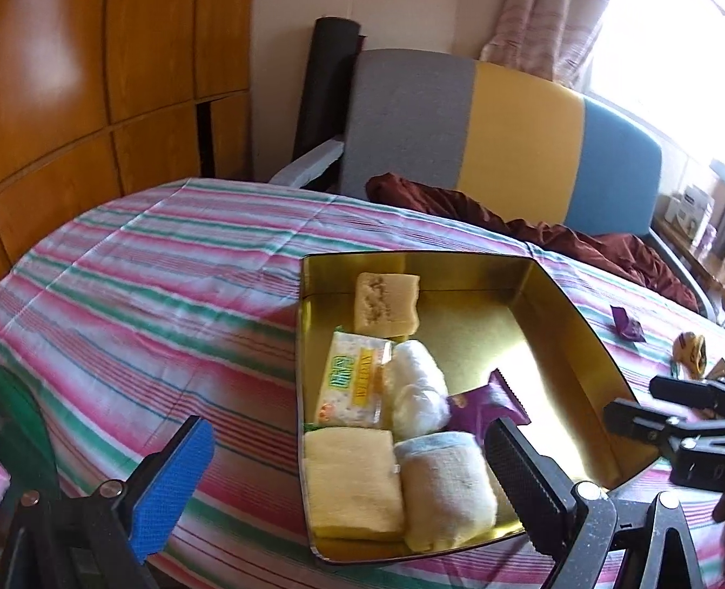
**Question:** For the log: distance between the surface at x=382, y=410 and the surface at x=76, y=214? Measure in meters. No need to be exact.
**Answer:** 0.83 m

**Question:** Identify the one closer to the camera: the surface at x=76, y=214 or the surface at x=550, y=280.
**Answer:** the surface at x=550, y=280

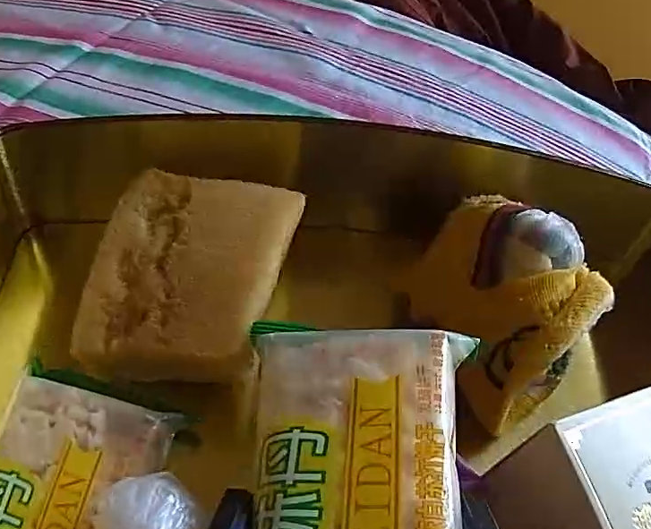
**Question:** For the log: distance between the surface at x=568, y=52 and the surface at x=211, y=376? Measure in meters. No need to be exact.
**Answer:** 0.41 m

**Question:** Identify the one closer to the camera: the surface at x=349, y=368 or the surface at x=122, y=350.
**Answer:** the surface at x=349, y=368

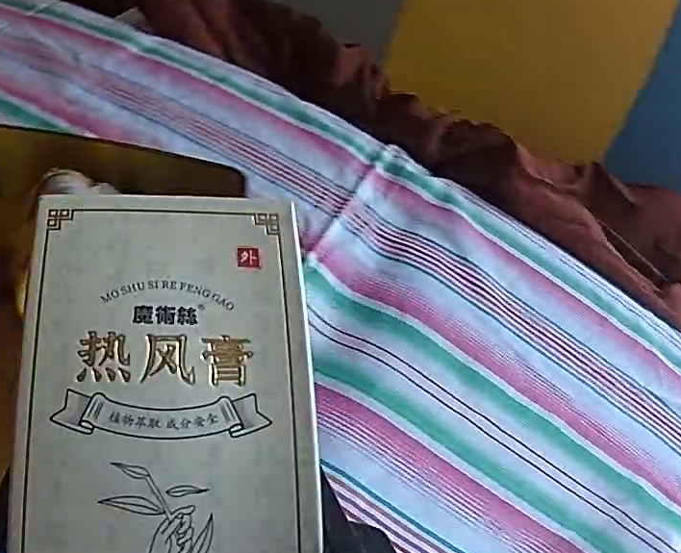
**Question:** For the log: distance between the surface at x=232, y=288 and the surface at x=290, y=387? Measure in meters. No need to be exact.
**Answer:** 0.02 m

**Question:** Identify the one closer to the camera: the surface at x=523, y=12 or the surface at x=232, y=288.
**Answer:** the surface at x=232, y=288

